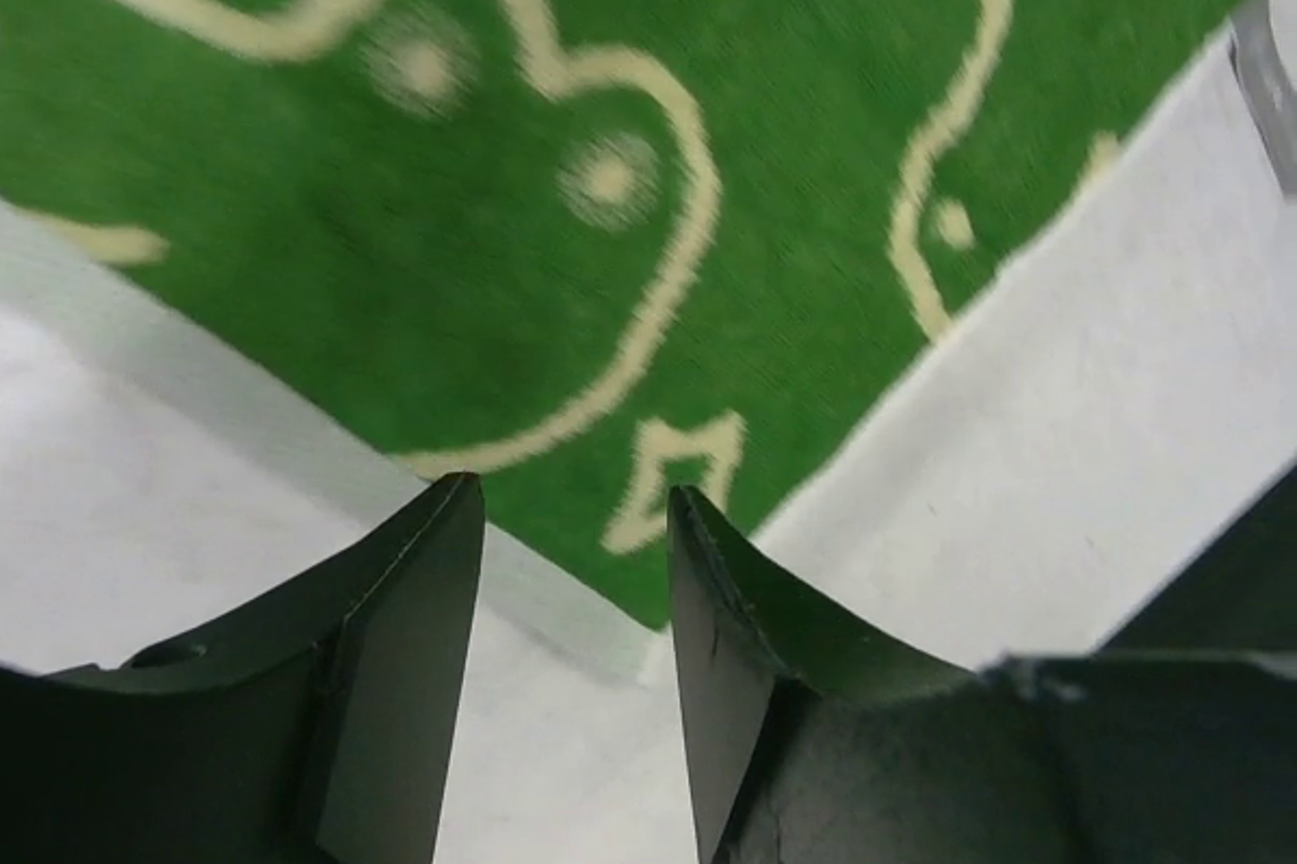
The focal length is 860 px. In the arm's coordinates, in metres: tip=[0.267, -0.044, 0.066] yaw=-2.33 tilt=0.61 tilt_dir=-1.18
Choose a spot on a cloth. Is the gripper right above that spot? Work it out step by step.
Cloth: at (592, 187)
Spot straight below the gripper: (518, 404)
Offset right in the image: about 0.017 m
Offset up in the image: about 0.049 m
Image right, in the arm's axes = (cos(yaw), sin(yaw)) = (cos(-2.33), sin(-2.33)) = (-0.688, -0.725)
Image up, in the arm's axes = (-sin(yaw), cos(yaw)) = (0.725, -0.688)
Move = offset right * image right + offset up * image up = 0.017 * (-0.688, -0.725) + 0.049 * (0.725, -0.688) = (0.024, -0.046) m
Goal = tip + move = (0.267, -0.044) + (0.024, -0.046) = (0.291, -0.090) m
Length of the move = sqrt(0.024^2 + (-0.046)^2) = 0.052 m
Lined up (within 0.02 m)? 0.052 >= 0.02, so no
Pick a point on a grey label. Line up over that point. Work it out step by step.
Grey label: at (1261, 70)
Spot straight below the gripper: (518, 404)
Offset right in the image: about 0.207 m
Offset up in the image: about 0.077 m
Image right, in the arm's axes = (cos(yaw), sin(yaw)) = (cos(-2.33), sin(-2.33)) = (-0.688, -0.725)
Image up, in the arm's axes = (-sin(yaw), cos(yaw)) = (0.725, -0.688)
Move = offset right * image right + offset up * image up = 0.207 * (-0.688, -0.725) + 0.077 * (0.725, -0.688) = (-0.087, -0.203) m
Goal = tip + move = (0.267, -0.044) + (-0.087, -0.203) = (0.180, -0.247) m
Length of the move = sqrt((-0.087)^2 + (-0.203)^2) = 0.221 m
Lined up before the move (within 0.02 m)? 0.221 >= 0.02, so no
